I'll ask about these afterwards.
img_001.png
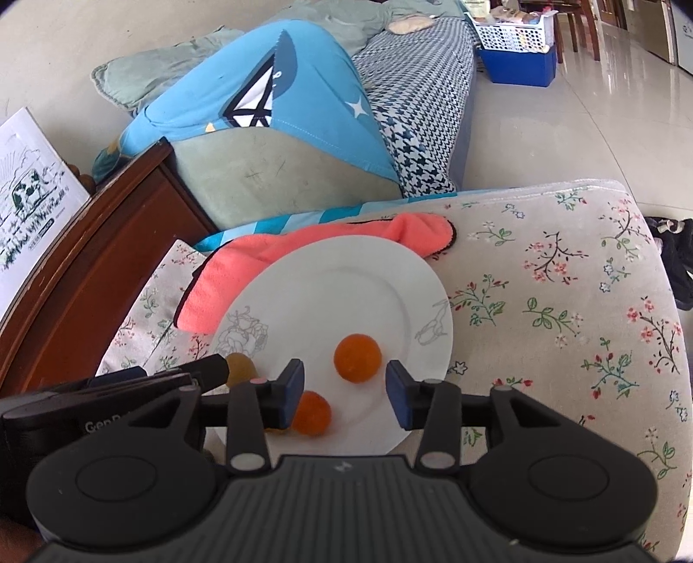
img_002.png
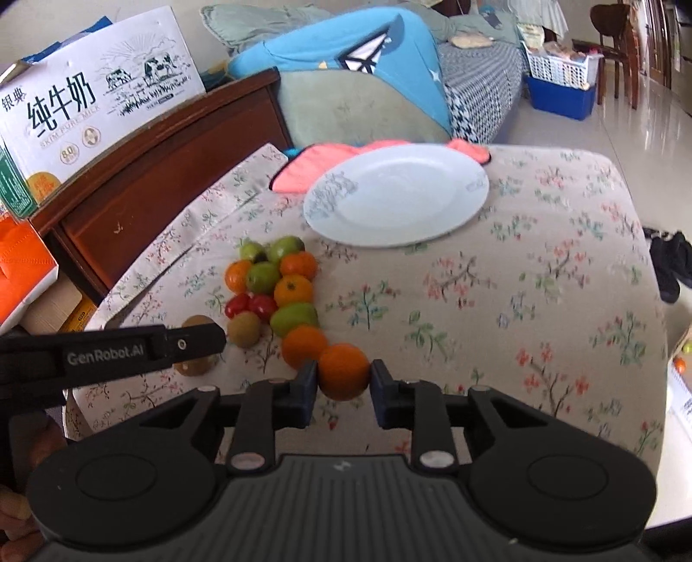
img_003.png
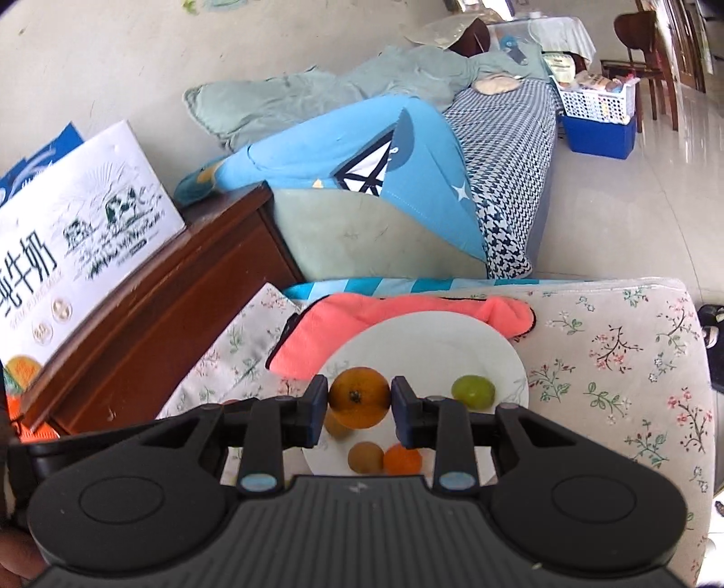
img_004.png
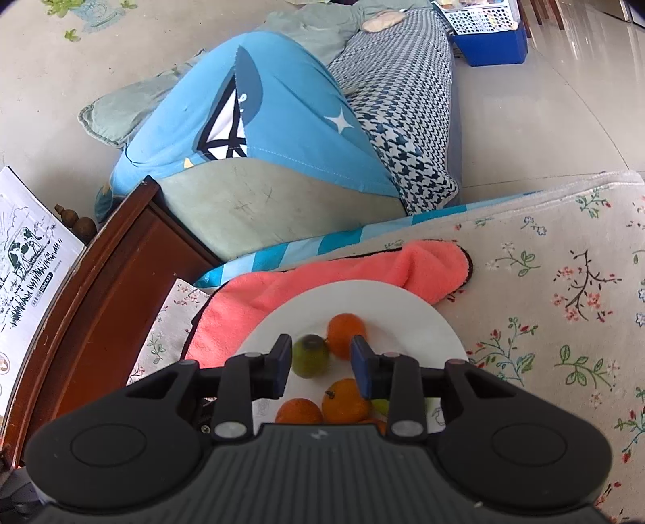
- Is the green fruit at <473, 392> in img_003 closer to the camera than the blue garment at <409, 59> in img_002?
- yes
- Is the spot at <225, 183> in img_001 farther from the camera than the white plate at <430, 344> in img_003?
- yes
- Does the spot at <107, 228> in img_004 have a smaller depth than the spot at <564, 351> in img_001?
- no
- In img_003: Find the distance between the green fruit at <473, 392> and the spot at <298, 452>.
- approx. 0.170 m
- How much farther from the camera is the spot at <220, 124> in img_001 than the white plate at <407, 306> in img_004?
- 0.152 m
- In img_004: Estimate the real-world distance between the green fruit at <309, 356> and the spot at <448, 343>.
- approx. 0.089 m
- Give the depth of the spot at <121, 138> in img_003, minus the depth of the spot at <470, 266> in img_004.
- 0.152 m
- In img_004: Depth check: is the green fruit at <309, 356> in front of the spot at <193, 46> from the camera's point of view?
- yes
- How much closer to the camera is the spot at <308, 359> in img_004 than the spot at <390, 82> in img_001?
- 0.319 m
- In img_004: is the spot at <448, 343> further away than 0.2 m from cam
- no
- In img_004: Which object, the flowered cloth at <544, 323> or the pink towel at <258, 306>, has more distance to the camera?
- the pink towel
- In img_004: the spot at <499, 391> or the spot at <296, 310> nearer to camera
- the spot at <499, 391>
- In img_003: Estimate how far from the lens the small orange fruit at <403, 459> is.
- approx. 0.227 m
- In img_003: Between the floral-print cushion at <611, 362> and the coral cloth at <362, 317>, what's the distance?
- approx. 0.271 m
